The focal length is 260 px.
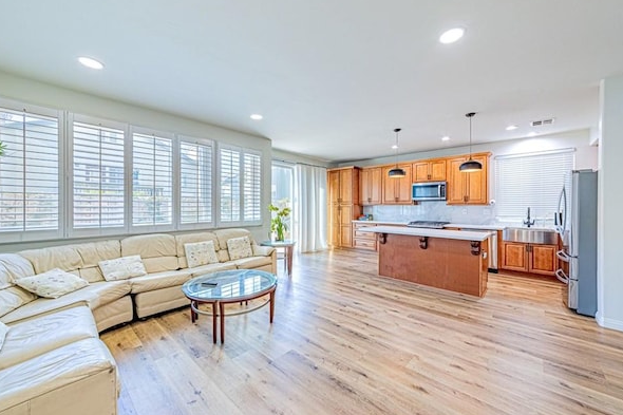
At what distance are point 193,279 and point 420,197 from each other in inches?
216

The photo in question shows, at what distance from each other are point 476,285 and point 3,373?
4.62 m

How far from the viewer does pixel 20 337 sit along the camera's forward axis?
1737mm

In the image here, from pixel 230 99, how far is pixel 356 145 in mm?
3415

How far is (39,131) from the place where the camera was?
2821 millimetres

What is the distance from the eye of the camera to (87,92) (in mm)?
3131

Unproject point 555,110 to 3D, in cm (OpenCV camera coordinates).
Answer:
(352, -140, 372)

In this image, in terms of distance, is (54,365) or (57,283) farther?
(57,283)

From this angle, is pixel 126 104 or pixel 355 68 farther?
pixel 126 104

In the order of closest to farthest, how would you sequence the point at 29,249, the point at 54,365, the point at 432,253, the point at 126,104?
the point at 54,365
the point at 29,249
the point at 126,104
the point at 432,253

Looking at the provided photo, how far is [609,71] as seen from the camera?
2.64m

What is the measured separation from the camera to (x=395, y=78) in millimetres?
2796

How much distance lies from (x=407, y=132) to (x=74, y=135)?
5.08 metres

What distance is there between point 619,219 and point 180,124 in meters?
5.67

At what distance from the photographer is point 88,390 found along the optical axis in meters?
1.25

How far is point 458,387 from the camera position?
1.85 metres

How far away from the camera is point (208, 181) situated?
14.4 ft

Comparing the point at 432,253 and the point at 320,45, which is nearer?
the point at 320,45

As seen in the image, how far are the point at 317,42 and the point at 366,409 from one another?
2.76 meters

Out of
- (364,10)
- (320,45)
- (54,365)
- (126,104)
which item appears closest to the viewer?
(54,365)

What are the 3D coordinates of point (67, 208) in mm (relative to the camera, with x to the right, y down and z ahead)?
(-2894, 13, 2995)

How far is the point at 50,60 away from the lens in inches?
96.4

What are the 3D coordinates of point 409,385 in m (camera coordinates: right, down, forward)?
(0.72, 1.32, 1.87)
